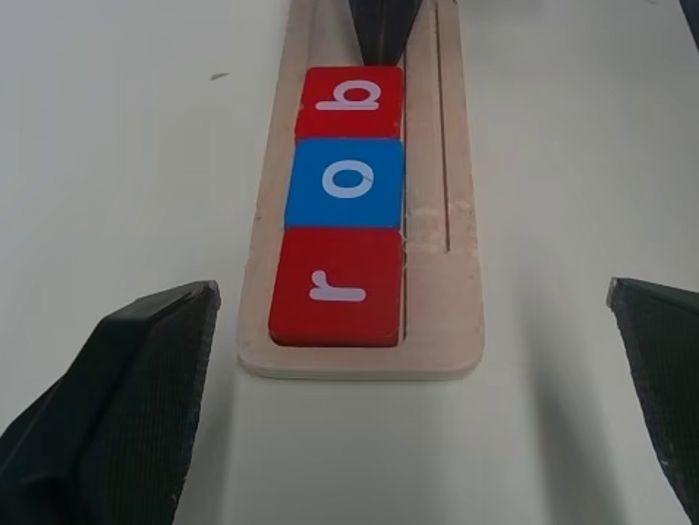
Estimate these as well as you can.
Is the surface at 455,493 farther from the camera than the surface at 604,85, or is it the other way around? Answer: The surface at 604,85.
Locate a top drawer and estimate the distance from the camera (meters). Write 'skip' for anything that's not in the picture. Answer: skip
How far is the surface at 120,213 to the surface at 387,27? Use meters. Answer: 0.09 m.
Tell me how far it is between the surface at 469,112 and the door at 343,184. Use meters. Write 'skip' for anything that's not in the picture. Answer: skip
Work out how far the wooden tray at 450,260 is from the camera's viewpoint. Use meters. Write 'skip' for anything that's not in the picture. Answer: 0.14 m.
